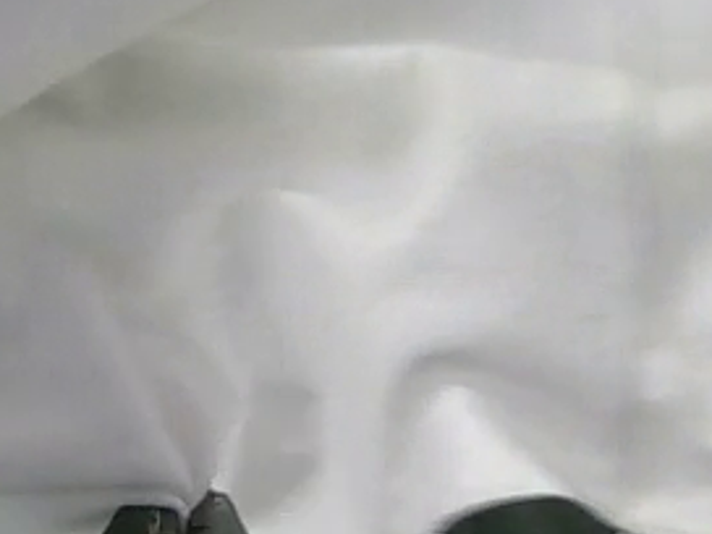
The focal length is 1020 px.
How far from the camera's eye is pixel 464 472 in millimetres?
180

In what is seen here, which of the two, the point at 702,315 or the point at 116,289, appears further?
the point at 702,315

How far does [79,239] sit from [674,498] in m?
0.110

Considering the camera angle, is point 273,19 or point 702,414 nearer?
point 273,19

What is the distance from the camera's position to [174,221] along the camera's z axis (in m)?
0.151

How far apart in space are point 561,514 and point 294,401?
7.6 centimetres

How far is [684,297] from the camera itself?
17.0 cm

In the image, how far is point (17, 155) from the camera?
14.1cm

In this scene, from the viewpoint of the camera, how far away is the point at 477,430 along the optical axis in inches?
6.93

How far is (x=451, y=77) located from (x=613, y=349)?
0.169 ft

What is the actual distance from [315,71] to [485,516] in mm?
100

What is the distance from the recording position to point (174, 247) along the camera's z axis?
5.97 inches

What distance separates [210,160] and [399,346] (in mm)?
42

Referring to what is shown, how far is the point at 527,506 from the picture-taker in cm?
20.7

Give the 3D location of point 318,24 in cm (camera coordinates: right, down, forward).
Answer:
(-0.6, -3.3, 14.7)

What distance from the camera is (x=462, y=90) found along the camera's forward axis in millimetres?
156

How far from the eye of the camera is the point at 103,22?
13.2cm

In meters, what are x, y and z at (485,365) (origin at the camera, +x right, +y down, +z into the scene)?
(0.021, 0.016, 0.169)

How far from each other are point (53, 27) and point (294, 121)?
38mm

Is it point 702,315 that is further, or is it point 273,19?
point 702,315

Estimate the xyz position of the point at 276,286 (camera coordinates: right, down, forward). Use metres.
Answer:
(-0.012, 0.003, 0.158)
